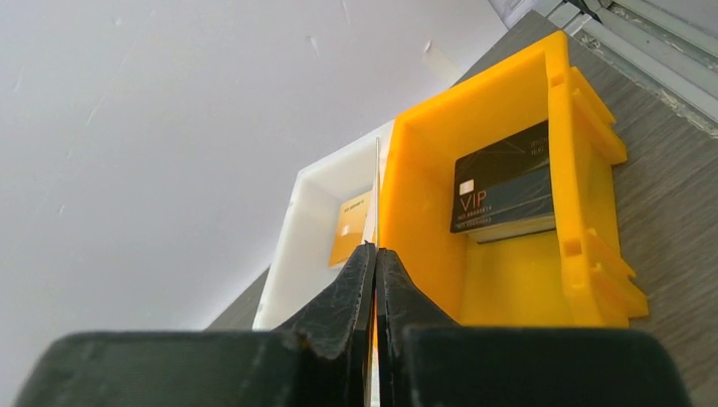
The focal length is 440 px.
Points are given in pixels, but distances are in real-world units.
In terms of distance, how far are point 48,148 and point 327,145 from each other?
0.851ft

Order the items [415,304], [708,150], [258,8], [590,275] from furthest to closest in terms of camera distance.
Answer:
[258,8], [708,150], [590,275], [415,304]

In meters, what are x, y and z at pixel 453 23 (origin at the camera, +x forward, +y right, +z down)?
(0.387, 0.085, -0.161)

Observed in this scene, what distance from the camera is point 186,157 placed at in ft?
1.46

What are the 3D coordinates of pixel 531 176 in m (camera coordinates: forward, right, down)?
(0.254, 0.103, -0.016)

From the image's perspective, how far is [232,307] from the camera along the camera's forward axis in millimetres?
560

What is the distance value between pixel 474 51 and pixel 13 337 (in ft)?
2.19

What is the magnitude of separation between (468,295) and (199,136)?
29.8cm

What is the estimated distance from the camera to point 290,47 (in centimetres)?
38.6

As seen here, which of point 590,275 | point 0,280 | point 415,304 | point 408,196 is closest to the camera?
point 415,304

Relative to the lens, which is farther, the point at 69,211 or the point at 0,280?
the point at 0,280

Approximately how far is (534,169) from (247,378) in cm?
25.2

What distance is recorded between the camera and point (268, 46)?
383mm

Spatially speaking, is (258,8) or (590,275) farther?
(258,8)

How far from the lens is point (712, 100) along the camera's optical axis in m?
0.23

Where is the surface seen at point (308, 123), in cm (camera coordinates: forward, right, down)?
(43.5, -4.9, -7.9)

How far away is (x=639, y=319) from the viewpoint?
201 millimetres

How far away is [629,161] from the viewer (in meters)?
0.24

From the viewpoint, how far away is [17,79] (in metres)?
0.38

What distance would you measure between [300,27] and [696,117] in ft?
0.98

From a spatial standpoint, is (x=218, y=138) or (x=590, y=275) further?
(x=218, y=138)

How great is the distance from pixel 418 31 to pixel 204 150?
236 mm

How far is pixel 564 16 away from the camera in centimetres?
35.1
